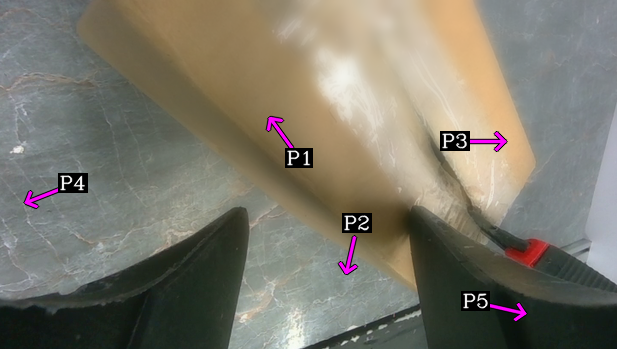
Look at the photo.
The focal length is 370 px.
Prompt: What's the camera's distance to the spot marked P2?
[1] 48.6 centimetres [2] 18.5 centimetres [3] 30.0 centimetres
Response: 3

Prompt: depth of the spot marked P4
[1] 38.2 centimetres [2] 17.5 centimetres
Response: 2

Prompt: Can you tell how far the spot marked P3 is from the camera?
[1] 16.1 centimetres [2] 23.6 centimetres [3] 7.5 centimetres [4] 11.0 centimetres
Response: 1

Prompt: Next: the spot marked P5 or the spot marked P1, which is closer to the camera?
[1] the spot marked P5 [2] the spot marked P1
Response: 1

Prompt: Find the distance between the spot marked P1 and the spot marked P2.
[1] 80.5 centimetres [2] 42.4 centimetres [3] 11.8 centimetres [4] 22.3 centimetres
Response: 4

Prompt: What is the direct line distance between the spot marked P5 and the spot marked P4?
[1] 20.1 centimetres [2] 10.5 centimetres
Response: 1

